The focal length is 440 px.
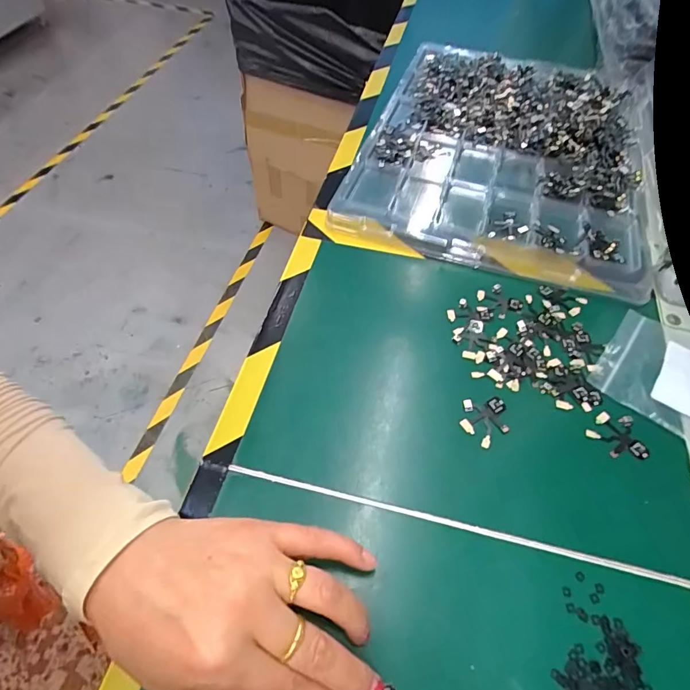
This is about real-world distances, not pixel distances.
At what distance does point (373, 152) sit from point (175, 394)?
932mm

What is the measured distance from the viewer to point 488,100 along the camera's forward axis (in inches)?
19.99

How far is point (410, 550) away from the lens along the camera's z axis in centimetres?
24.7

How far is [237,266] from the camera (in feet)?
4.974

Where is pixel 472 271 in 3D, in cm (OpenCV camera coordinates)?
(10.7, -6.1, 36.5)

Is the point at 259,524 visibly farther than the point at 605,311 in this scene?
No

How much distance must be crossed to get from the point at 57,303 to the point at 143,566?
1478mm

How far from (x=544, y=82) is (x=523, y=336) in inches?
15.80

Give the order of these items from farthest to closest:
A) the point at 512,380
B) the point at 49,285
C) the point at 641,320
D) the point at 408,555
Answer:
1. the point at 49,285
2. the point at 641,320
3. the point at 512,380
4. the point at 408,555

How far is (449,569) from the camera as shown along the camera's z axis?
241mm

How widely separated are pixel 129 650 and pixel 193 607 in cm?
3.4

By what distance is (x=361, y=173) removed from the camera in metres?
0.437

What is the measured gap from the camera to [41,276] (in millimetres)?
1454

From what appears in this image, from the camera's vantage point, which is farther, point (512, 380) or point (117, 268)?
point (117, 268)

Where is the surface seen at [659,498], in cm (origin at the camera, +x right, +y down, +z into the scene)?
(19.3, 9.4, 26.7)

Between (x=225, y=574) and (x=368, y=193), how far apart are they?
0.337 m

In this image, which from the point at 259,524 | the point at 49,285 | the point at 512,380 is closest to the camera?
the point at 259,524

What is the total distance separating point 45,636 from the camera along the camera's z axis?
1.036 ft

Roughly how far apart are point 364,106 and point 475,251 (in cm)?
28.3

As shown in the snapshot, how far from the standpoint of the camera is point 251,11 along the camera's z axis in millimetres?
1283

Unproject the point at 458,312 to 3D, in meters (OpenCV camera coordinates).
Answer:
(0.090, -0.026, 0.345)

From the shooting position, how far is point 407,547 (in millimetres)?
247

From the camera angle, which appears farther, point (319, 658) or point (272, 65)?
point (272, 65)
